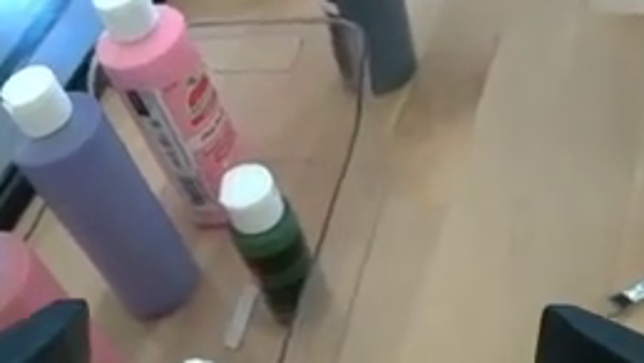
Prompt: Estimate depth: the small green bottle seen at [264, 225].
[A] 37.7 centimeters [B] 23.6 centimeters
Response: [A] 37.7 centimeters

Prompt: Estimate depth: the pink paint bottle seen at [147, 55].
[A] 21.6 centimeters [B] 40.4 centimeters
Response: [B] 40.4 centimeters

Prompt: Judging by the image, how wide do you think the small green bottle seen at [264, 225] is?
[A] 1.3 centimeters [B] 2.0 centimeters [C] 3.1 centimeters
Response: [C] 3.1 centimeters

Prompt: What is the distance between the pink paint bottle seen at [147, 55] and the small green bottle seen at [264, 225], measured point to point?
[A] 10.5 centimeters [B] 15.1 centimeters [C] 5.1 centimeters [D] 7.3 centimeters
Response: [A] 10.5 centimeters

